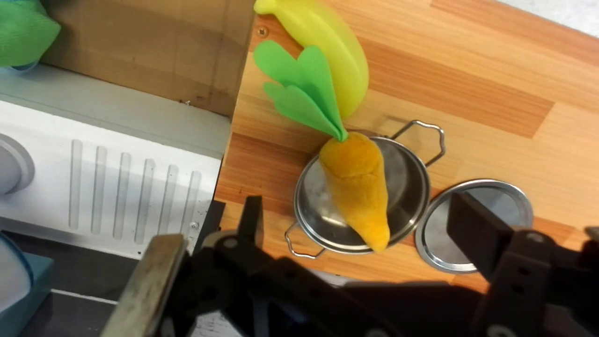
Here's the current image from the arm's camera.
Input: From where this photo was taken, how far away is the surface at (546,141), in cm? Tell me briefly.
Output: Close to 27.1 centimetres.
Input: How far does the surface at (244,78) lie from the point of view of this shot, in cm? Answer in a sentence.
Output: Its depth is about 24.6 centimetres.
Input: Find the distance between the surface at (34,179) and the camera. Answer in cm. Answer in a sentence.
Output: I'd estimate 27.8 centimetres.
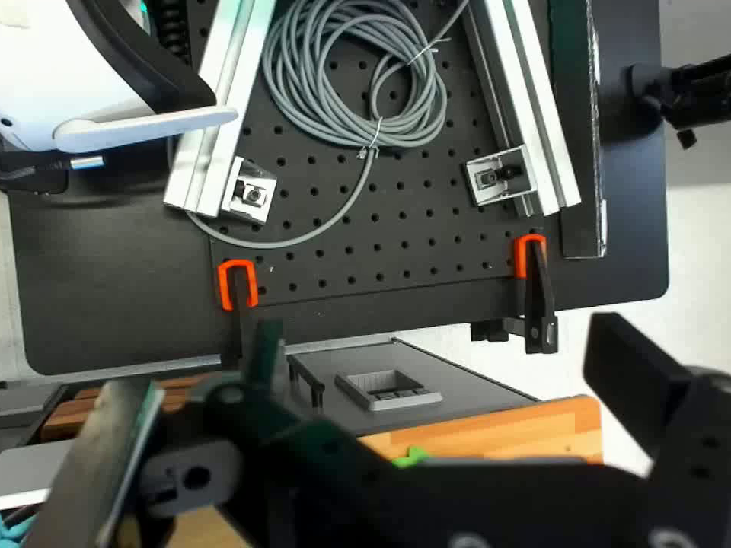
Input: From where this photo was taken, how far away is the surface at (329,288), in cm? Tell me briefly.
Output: Close to 47.6 centimetres.
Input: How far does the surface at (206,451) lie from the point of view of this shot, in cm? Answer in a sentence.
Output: Its depth is about 9.9 centimetres.
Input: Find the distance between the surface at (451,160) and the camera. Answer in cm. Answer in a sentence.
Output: I'd estimate 50.9 centimetres.
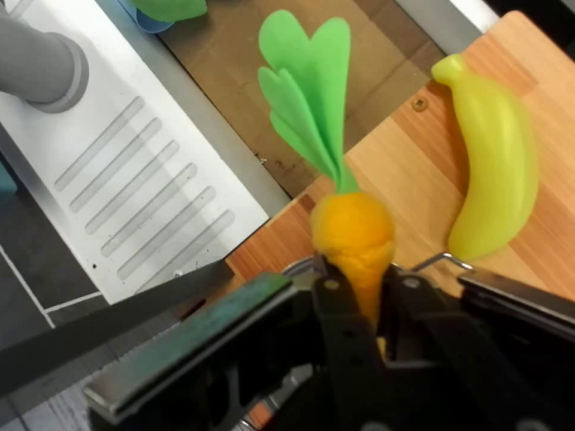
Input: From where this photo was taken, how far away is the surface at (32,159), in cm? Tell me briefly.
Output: Close to 29.5 centimetres.
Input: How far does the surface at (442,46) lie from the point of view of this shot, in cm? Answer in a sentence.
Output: Its depth is about 30.4 centimetres.
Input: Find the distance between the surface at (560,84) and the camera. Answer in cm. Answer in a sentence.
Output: I'd estimate 22.2 centimetres.
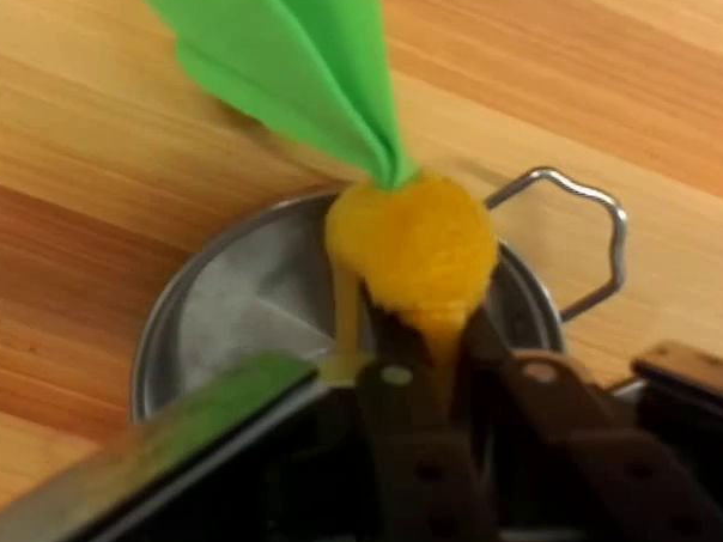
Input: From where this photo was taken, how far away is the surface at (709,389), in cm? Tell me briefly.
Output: Close to 12.3 centimetres.
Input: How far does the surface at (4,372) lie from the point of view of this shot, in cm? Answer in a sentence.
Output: Its depth is about 22.7 centimetres.
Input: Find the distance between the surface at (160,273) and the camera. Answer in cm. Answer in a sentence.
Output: I'd estimate 22.3 centimetres.
